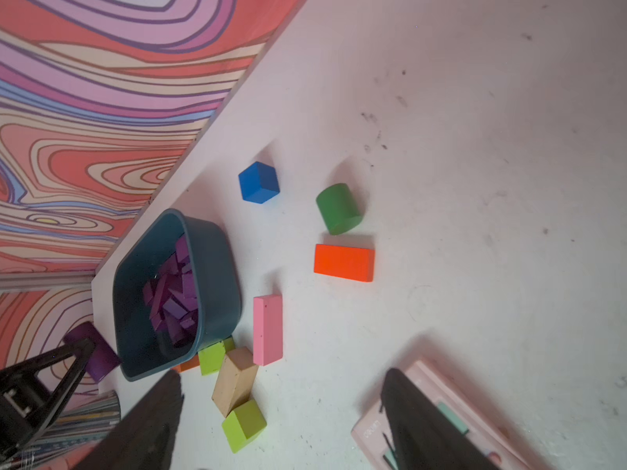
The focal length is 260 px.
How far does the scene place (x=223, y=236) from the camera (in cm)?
32.7

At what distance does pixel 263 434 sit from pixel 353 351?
0.500 feet

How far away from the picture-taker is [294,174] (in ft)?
0.915

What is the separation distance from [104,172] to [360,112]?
1.463ft

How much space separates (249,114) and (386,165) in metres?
0.193

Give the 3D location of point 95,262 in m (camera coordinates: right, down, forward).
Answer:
(-0.614, 0.072, 0.668)

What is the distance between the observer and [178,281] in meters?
0.325

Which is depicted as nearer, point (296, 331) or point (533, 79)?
point (533, 79)

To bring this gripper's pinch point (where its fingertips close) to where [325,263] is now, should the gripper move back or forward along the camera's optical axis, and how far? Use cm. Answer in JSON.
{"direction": "forward", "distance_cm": 14.3}

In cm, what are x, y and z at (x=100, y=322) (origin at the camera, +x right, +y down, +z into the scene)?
(-54.5, 20.9, 61.0)

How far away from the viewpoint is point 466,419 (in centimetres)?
17.2

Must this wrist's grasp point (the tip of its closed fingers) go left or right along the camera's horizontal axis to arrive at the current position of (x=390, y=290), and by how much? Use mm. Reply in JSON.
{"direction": "right", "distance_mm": 71}

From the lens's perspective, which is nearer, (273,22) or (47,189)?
(273,22)

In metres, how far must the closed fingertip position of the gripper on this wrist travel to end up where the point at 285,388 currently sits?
0.204

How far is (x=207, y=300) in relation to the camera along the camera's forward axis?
26.9cm

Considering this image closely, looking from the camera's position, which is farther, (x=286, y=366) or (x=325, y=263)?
(x=286, y=366)

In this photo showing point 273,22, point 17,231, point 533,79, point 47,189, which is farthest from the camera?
point 17,231

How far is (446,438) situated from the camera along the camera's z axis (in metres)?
0.069

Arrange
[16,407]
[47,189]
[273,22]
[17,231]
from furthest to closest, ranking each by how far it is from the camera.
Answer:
[17,231]
[47,189]
[273,22]
[16,407]

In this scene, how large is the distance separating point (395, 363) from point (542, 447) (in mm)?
83

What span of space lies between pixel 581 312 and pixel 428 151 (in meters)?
0.123

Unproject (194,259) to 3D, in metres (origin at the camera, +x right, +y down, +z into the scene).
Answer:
(-0.128, 0.025, 0.268)

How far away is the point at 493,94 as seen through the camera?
0.620ft

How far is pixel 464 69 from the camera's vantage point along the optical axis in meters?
0.198

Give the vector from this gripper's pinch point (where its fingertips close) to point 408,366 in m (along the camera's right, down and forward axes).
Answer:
(0.076, 0.035, 0.098)

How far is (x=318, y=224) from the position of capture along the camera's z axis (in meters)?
0.259

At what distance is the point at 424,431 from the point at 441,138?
184mm
